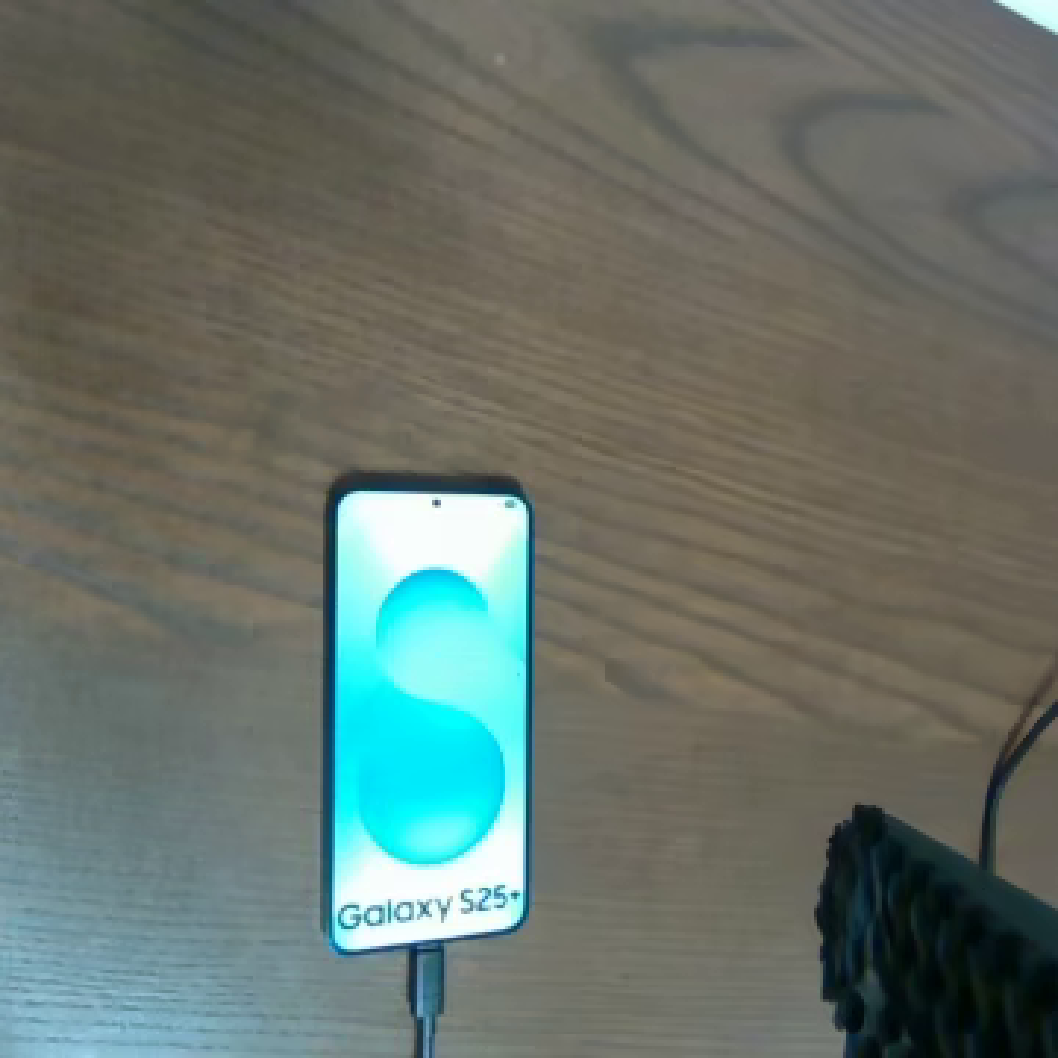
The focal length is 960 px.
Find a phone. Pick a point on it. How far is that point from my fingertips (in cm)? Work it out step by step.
Where the fingertips would meet: at (391, 868), depth ~ 9.5 cm
Phone: at (430, 533), depth ~ 33.2 cm
Ahead = object depth - fingertip depth = 33.2 - 9.5 = 23.7 cm
Right of the fingertips ~ 1.1 cm
Down from the fingertips ~ -3.3 cm
Straight-line distance = sqrt(ahead**2 + right**2 + down**2) = sqrt(23.7**2 + 1.1**2 + (-3.3)**2) = 24.0 cm
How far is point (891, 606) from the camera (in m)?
0.422
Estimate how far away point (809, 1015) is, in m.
0.400
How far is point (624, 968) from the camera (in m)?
0.367
